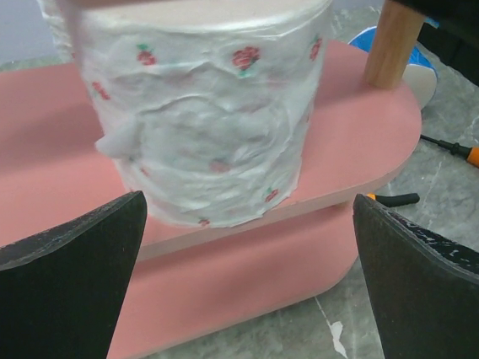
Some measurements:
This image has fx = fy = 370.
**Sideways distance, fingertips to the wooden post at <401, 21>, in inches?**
Around 3.9 in right.

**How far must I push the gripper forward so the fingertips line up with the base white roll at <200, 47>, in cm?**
Still 2.3 cm.

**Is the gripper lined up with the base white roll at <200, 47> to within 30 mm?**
nope

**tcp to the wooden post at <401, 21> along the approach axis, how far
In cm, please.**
It's 15.1 cm.

